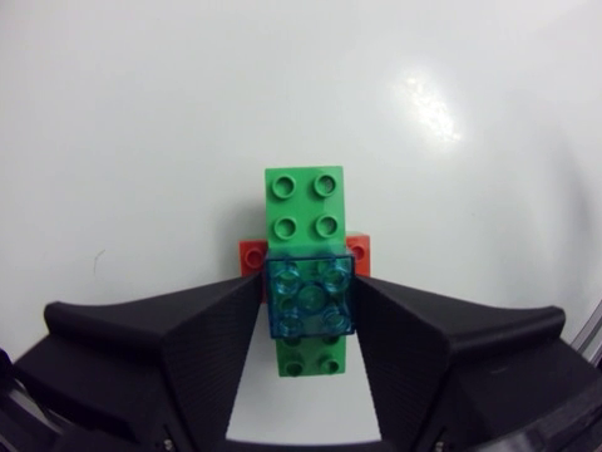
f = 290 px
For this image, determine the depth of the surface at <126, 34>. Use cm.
Approximately 14.8 cm
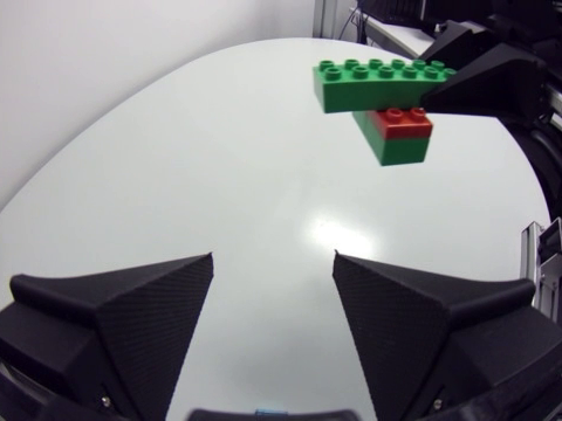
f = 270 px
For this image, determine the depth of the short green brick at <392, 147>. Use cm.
Approximately 13.6 cm
